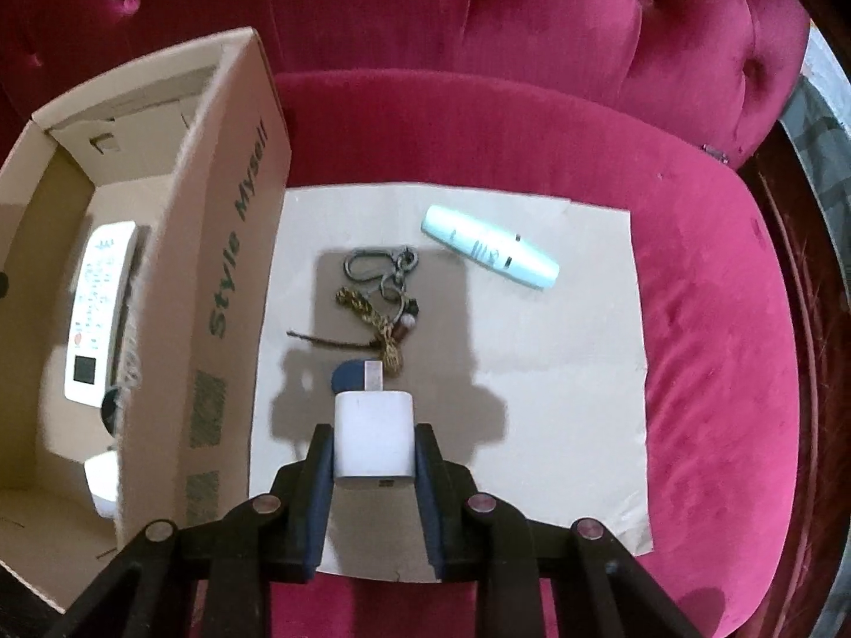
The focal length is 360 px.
Q1. Looking at the picture, what's the actual width of the white charger block at column 375, row 437, in cm? Number only.
A1. 2.5

Q2. What's the distance from my viewpoint to the cardboard sheet at column 557, row 404, in cm? Number only.
A2. 19.5

Q3. How far from the white charger block at column 375, row 437 is the cardboard sheet at column 557, row 404, in cm? Number only.
A3. 14.0

